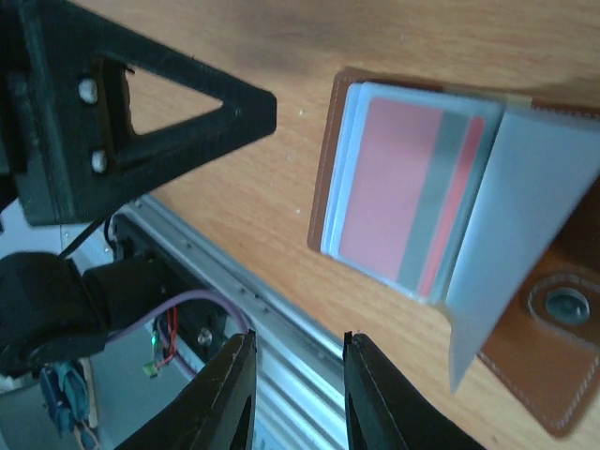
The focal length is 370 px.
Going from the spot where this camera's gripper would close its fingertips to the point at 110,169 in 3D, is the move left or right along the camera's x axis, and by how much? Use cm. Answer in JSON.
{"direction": "left", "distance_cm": 6.2}

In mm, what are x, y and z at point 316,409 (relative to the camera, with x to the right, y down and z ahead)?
(14, 134, 263)

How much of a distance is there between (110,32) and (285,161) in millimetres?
142

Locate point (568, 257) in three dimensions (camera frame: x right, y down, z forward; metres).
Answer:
(0.075, 0.010, 0.101)

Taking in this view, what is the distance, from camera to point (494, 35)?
0.147 m

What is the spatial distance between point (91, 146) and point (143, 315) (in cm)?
25.8

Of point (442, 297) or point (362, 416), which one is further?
point (442, 297)

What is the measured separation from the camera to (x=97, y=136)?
11.2cm

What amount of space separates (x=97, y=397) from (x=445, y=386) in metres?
0.644

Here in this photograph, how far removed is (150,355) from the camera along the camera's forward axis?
1.453 ft

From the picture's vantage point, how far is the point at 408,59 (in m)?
0.172

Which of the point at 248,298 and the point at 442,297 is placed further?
the point at 248,298

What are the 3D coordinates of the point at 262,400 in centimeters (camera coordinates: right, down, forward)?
(-2.8, 14.7, 30.2)

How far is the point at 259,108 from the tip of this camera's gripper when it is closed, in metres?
0.088

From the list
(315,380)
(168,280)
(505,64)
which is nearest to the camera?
(505,64)

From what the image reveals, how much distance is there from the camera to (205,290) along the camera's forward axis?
1.048 feet

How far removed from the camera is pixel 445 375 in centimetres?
19.1

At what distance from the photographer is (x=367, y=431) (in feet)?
0.231

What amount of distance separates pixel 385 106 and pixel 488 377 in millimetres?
138

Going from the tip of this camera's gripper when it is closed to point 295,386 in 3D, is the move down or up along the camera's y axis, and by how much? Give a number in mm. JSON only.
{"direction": "down", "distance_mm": 89}

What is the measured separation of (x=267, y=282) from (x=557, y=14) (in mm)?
220

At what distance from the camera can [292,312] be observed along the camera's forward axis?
27.9 cm

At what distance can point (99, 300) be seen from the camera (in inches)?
12.05

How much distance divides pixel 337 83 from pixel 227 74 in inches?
3.48

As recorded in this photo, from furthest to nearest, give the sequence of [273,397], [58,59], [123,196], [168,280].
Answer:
[168,280], [273,397], [123,196], [58,59]

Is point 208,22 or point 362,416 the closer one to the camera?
point 362,416

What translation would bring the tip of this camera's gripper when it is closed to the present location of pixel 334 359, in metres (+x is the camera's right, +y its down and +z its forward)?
(0.025, 0.063, 0.163)
